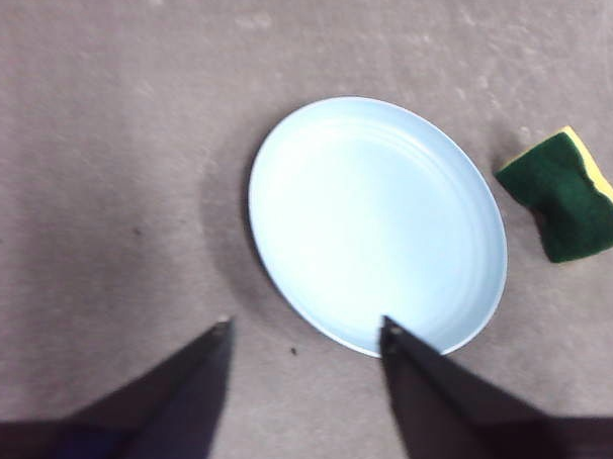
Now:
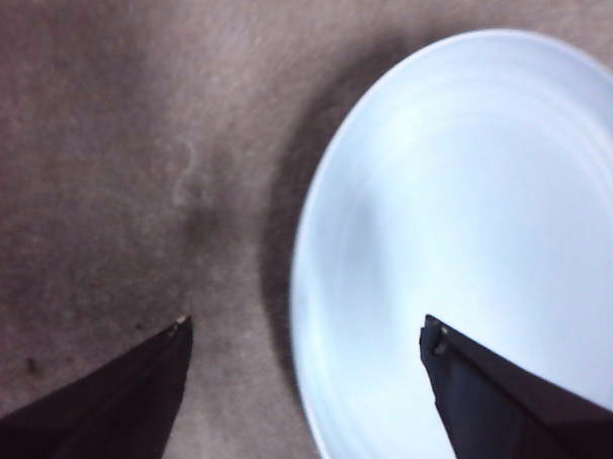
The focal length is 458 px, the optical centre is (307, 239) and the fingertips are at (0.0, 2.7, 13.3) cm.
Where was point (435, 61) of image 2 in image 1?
[322, 109]
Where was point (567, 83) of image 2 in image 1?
[403, 124]
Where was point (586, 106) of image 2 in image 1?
[416, 136]
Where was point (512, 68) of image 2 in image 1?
[369, 116]
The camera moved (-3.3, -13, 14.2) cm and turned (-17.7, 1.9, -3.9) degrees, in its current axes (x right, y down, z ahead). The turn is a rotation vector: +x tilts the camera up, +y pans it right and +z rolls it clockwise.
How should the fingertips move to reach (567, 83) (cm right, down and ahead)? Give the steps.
In image 1: (403, 124)
Lens distortion: small
Without the rotation = (403, 124) rotated by (17.7, -1.9, 3.9) degrees = (413, -36)
Shift in x = 413 - 567 = -154 px
Pixels from centre = 413 - 307 = 106 px
Depth = (focal length * move right - pixels from centre * move ahead) / shift = (458 * (-3.3) - 106 * 14.2) / (-154) = (-1511.4 - 1505.2) / (-154) = -3016.6 / (-154) = 19.6 cm
Right of the camera = (x - centre x) * depth / focal length = (567 - 307) * 19.6 / 458 = 11.1 cm
Down from the camera = (y - centre y) * depth / focal length = (83 - 239) * 19.6 / 458 = -6.7 cm
Offset = (right, down, depth) - fingertips = (11.1, -6.7, 19.6) - (0.0, 2.7, 13.3) = (11.1, -9.4, 6.3) cm
Would the fingertips close on that exact spot? no
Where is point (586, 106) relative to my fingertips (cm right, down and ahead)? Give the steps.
In image 1: (416, 136)
Lens distortion: small
Without the rotation = (416, 136) rotated by (17.7, -1.9, 3.9) degrees = (425, -19)
Shift in x = 425 - 586 = -161 px
Pixels from centre = 425 - 307 = 118 px
Depth = (focal length * move right - pixels from centre * move ahead) / shift = (458 * (-3.3) - 118 * 14.2) / (-161) = (-1511.4 - 1675.6) / (-161) = -3187 / (-161) = 19.8 cm
Right of the camera = (x - centre x) * depth / focal length = (586 - 307) * 19.8 / 458 = 12.1 cm
Down from the camera = (y - centre y) * depth / focal length = (106 - 239) * 19.8 / 458 = -5.7 cm
Offset = (right, down, depth) - fingertips = (12.1, -5.7, 19.8) - (0.0, 2.7, 13.3) = (12.1, -8.4, 6.5) cm
Would the fingertips close on that exact spot? no
